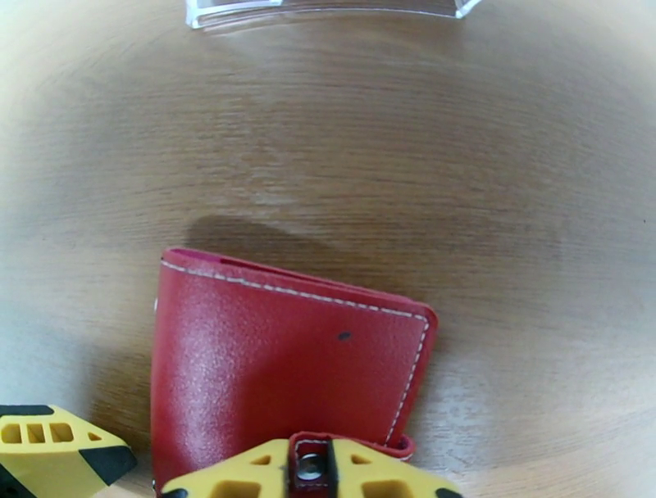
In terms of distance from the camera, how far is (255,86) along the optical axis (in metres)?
0.093

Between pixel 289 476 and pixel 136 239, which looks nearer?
pixel 289 476

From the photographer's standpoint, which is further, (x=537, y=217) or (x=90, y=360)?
(x=90, y=360)

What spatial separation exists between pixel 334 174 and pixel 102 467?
0.426 feet

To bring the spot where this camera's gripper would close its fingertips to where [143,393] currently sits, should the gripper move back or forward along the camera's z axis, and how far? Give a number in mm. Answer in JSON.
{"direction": "forward", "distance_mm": 20}

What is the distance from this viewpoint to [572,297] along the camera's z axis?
9.2 cm

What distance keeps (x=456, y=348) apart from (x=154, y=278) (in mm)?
98

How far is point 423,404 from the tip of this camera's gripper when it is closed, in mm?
31

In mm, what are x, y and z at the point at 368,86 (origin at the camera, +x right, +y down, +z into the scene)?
(13, -54, 90)

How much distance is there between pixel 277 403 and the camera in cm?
8.8

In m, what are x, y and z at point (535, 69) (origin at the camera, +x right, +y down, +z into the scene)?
(0.072, -0.069, 0.084)

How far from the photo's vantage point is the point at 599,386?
94 mm

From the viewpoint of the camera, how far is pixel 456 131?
90 mm

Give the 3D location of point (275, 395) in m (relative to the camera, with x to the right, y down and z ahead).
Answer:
(-0.013, 0.034, 0.088)

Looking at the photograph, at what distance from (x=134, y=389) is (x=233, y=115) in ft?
0.341

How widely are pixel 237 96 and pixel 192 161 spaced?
0.98 inches

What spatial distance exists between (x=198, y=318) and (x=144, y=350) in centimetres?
4.1

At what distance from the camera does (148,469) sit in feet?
0.373

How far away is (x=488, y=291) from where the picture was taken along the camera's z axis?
0.094 metres

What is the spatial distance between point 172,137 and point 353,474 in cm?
10.9

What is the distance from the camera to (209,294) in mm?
85

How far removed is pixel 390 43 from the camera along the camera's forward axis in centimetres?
8.8

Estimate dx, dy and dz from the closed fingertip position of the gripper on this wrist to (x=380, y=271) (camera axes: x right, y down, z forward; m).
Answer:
(0.013, -0.048, 0.007)

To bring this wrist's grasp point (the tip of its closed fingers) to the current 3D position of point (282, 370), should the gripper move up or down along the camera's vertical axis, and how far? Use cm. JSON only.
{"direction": "up", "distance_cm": 2.3}
